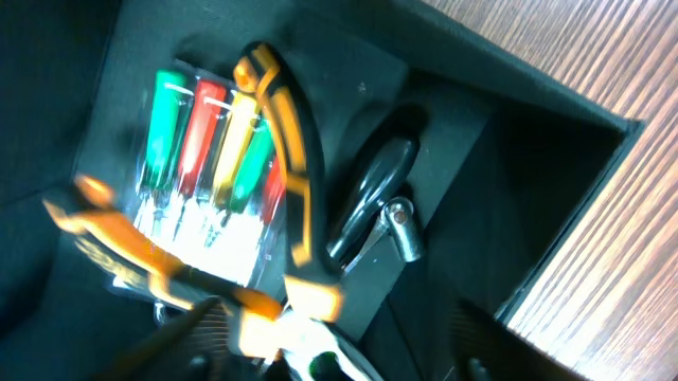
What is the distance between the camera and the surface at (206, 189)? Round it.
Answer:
0.17 m
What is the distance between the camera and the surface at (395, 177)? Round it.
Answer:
0.16 m
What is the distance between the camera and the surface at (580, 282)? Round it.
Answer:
0.21 m
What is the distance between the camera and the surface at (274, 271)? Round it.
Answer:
0.19 m
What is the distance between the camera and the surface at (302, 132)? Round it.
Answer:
0.12 m
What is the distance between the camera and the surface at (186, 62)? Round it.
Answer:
0.15 m
